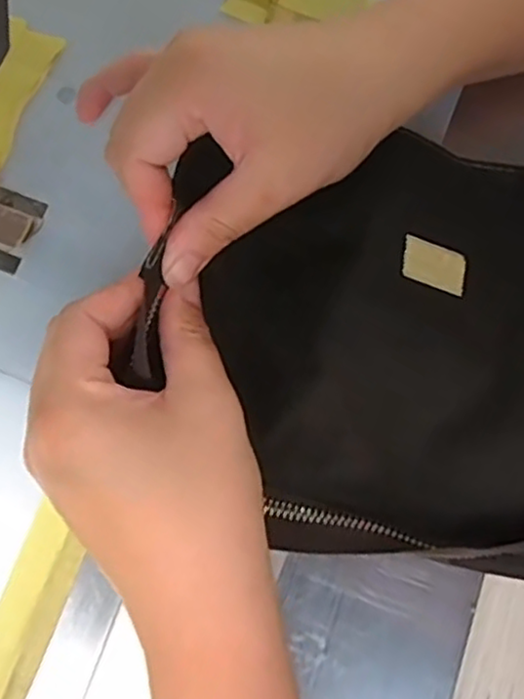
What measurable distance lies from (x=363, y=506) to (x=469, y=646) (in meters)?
0.067

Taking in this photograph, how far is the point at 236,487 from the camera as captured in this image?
22.3 centimetres

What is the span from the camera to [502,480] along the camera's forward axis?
0.900ft

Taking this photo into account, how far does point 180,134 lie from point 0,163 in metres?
0.116

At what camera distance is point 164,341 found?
0.795 feet

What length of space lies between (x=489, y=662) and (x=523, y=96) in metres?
0.249

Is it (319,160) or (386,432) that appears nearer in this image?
(319,160)

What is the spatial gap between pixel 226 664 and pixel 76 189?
192mm

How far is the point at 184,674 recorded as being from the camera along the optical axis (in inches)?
8.31

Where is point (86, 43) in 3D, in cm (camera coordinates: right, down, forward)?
(-8.4, -14.6, 30.2)

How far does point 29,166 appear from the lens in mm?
295

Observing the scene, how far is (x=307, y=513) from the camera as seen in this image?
26.6 centimetres

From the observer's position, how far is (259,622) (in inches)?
8.37

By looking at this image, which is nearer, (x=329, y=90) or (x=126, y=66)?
(x=329, y=90)

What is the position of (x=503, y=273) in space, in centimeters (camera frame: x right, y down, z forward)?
(10.1, -3.3, 28.6)

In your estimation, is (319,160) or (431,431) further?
(431,431)

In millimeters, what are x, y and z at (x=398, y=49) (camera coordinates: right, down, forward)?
(48, -104, 224)

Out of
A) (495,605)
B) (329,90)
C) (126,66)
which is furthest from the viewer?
(495,605)

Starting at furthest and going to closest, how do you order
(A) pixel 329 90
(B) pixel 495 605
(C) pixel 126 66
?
(B) pixel 495 605 > (C) pixel 126 66 > (A) pixel 329 90

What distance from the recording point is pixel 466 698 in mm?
278

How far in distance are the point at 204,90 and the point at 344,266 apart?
9.8 centimetres

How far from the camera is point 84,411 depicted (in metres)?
0.209

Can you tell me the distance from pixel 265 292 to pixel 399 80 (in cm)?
9.6
